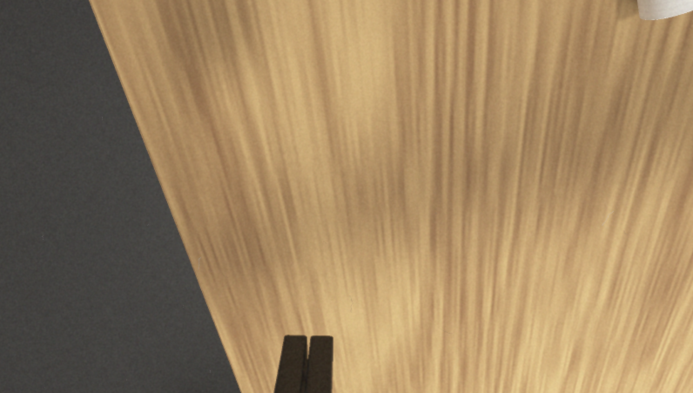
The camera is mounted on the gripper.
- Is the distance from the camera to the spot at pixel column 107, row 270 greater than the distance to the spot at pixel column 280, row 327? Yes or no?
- Yes.
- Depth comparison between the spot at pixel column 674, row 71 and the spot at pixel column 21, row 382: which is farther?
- The spot at pixel column 21, row 382.
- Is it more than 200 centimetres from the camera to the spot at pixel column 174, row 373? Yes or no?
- No.
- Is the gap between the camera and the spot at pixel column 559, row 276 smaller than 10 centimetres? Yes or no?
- No.
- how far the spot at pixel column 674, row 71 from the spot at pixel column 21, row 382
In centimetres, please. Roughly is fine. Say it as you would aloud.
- One hundred seventy centimetres.
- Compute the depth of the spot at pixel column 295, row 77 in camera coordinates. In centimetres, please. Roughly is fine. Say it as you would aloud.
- Eighteen centimetres.
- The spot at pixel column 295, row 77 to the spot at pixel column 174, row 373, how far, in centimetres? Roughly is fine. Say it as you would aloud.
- One hundred thirty centimetres.
